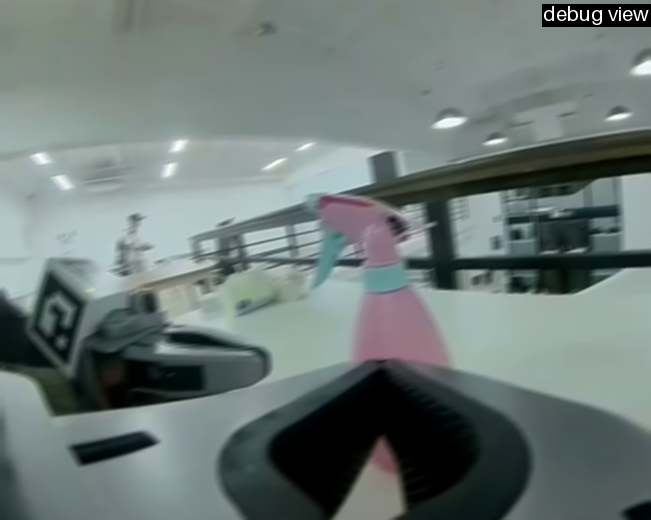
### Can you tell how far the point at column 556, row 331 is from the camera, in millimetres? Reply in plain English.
244 millimetres.

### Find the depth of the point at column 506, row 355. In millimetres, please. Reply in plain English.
Around 245 millimetres.

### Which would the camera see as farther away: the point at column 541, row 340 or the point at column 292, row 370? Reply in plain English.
The farther one is the point at column 292, row 370.

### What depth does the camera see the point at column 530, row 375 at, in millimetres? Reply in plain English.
Roughly 199 millimetres.

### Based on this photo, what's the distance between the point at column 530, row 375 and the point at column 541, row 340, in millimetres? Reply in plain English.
74 millimetres or so.

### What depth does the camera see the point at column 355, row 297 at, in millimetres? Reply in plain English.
It's about 611 millimetres away.

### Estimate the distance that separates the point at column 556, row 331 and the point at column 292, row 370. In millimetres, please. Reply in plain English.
Roughly 357 millimetres in a straight line.

